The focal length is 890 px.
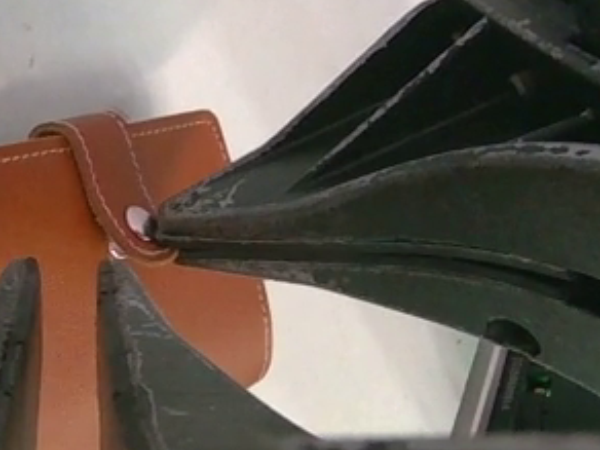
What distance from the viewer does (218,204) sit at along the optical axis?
183 millimetres

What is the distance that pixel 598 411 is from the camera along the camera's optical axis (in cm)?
43.2

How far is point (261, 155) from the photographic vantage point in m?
0.20

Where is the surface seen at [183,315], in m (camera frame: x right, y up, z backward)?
(-0.027, -0.021, -0.206)

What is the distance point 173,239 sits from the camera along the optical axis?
0.19 meters

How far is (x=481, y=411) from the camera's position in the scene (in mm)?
412

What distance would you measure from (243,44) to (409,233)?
15.0 cm

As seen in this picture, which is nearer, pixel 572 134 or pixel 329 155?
pixel 572 134

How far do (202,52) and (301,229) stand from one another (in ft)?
0.38

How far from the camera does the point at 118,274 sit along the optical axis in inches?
5.21

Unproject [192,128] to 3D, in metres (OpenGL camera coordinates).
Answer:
(-0.027, 0.024, -0.223)

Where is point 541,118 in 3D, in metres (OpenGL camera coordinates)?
(0.040, 0.019, -0.164)

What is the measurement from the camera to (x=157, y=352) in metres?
0.10

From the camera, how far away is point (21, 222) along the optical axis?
171 millimetres

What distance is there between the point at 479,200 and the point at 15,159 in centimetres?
8.8

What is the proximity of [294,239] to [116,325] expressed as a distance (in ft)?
0.22

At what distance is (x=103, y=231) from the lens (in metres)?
0.19

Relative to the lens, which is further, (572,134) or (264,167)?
(264,167)

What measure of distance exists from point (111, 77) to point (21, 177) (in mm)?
66
